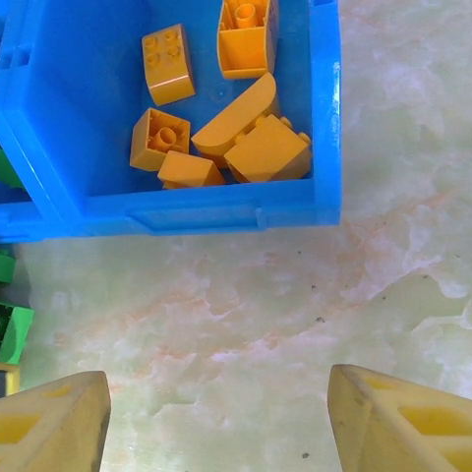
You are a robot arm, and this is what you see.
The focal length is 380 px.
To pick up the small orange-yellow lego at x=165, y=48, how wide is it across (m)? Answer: approximately 0.034 meters
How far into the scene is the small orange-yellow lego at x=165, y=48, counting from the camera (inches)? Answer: approximately 11.1 inches
